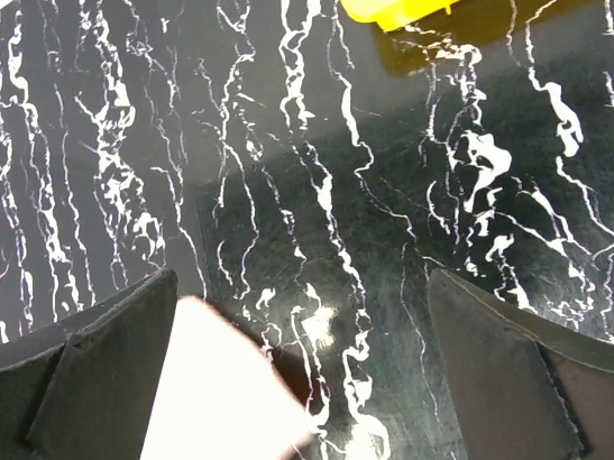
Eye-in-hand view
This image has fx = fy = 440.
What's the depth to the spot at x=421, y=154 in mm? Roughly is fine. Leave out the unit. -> 330
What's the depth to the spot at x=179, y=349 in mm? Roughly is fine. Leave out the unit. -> 412
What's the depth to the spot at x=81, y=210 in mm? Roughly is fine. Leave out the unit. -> 467
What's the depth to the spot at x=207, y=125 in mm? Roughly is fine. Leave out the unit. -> 406
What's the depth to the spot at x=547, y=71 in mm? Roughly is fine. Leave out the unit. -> 298
